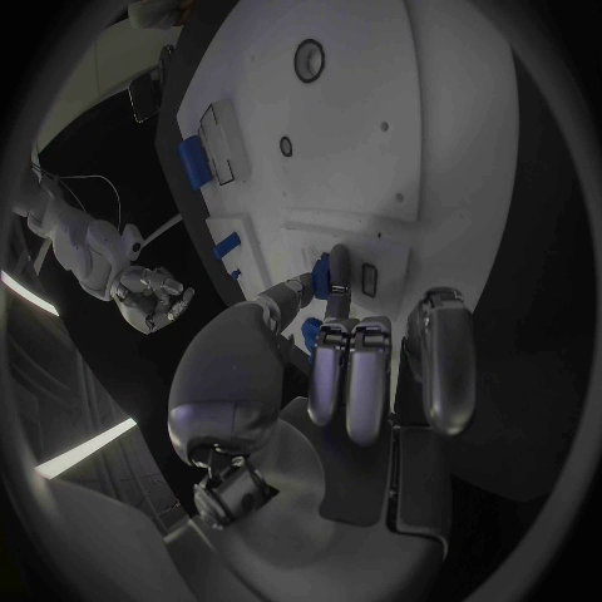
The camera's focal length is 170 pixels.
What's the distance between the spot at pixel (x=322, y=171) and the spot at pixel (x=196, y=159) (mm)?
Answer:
That's roughly 192 mm.
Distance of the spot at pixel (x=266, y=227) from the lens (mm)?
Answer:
It's roughly 191 mm from the lens.
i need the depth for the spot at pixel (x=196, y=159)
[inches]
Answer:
Roughly 6.8 in.
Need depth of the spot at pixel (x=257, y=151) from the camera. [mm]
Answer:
It's about 133 mm away.
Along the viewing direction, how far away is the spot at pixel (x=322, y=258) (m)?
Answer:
0.138 m or so.
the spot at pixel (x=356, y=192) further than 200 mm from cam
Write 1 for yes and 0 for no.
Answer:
0
